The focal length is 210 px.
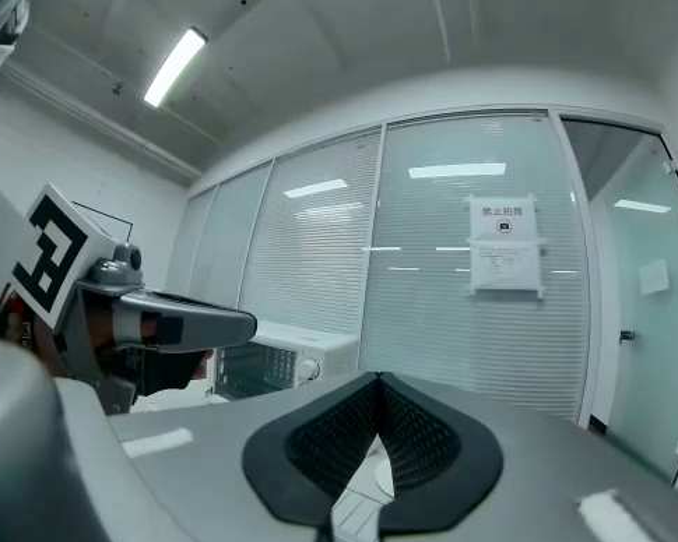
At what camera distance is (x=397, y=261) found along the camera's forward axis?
1.008 meters

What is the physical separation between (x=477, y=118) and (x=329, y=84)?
161.0 centimetres

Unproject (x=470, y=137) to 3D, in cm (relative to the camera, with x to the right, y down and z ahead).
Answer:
(70.7, -77.0, 92.7)

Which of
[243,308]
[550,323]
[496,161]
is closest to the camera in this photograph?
[550,323]

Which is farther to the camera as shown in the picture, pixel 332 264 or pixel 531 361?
pixel 332 264

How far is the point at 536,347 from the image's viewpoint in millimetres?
599

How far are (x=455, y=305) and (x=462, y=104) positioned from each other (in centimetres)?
126.2

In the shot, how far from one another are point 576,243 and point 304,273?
144.7 centimetres

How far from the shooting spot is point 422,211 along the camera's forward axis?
992 millimetres

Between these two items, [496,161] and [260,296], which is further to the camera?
[260,296]

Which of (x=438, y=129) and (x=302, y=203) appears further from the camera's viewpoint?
(x=302, y=203)

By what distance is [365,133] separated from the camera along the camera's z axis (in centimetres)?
134.0

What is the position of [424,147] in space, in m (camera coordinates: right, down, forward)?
(0.474, -0.736, 1.070)

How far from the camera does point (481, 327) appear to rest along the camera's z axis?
74.1 cm

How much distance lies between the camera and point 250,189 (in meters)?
1.946

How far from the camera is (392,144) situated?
3.921 feet

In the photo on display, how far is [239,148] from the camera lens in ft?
7.887

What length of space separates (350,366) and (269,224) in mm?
1344

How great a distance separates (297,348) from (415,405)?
45.7 cm

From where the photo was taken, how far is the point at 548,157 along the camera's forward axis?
0.669 metres

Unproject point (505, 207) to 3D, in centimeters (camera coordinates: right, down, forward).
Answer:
(75.1, -30.3, 76.3)

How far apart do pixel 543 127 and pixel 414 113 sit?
797 millimetres

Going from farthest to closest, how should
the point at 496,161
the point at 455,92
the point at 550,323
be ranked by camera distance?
the point at 455,92
the point at 496,161
the point at 550,323
